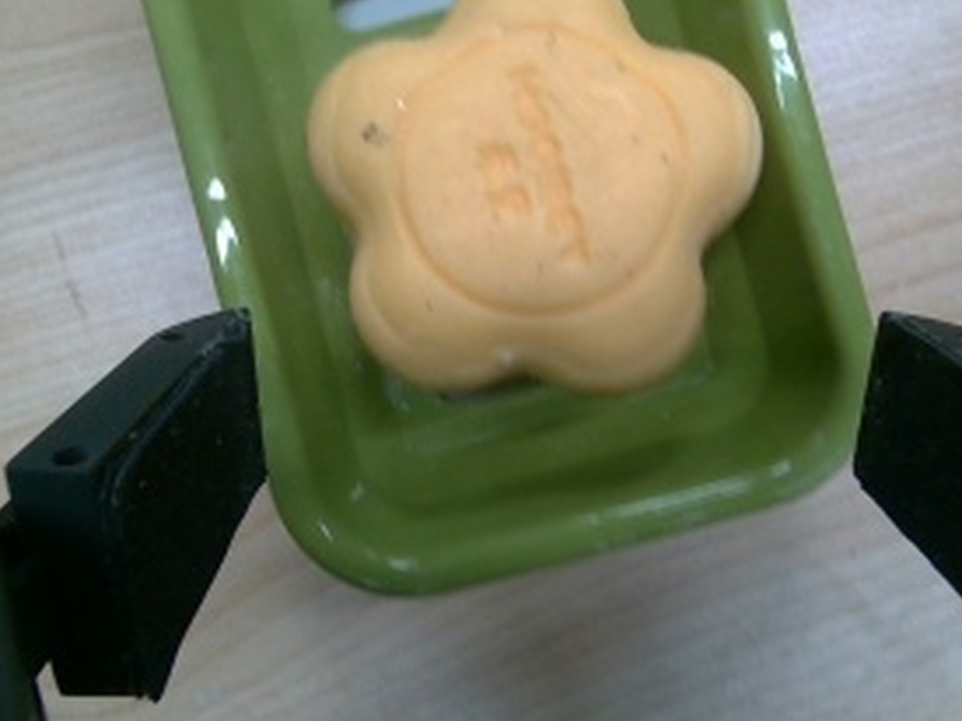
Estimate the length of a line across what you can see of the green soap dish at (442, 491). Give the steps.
Physical span: about 8.9 cm
Opposite edges: (213, 274), (813, 120)
Span in the image = sqrt((813 - 213)^2 + (274 - 120)^2) = 619 px
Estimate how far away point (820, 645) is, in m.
0.145
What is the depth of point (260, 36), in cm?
12.9
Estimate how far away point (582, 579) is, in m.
0.145
